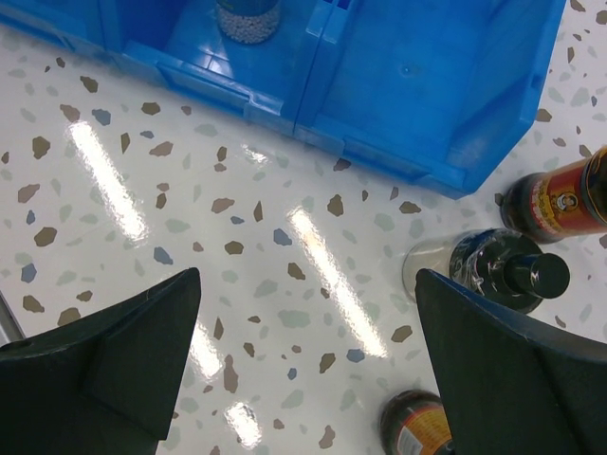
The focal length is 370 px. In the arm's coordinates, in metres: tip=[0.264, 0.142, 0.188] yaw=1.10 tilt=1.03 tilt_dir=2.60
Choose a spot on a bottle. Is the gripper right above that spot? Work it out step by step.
Bottle: at (500, 264)
Going straight down, the gripper lands at: (286, 284)
Error right in the image ~ 0.124 m
Error up in the image ~ 0.010 m
Image right, in the arm's axes = (cos(yaw), sin(yaw)) = (cos(1.10), sin(1.10)) = (0.454, 0.891)
Image up, in the arm's axes = (-sin(yaw), cos(yaw)) = (-0.891, 0.454)
Move = error right * image right + error up * image up = 0.124 * (0.454, 0.891) + 0.010 * (-0.891, 0.454) = (0.047, 0.115) m
Goal = tip + move = (0.264, 0.142) + (0.047, 0.115) = (0.311, 0.257) m
Length of the move = sqrt(0.047**2 + 0.115**2) = 0.124 m
Lined up (within 0.02 m)? 0.124 >= 0.02, so no
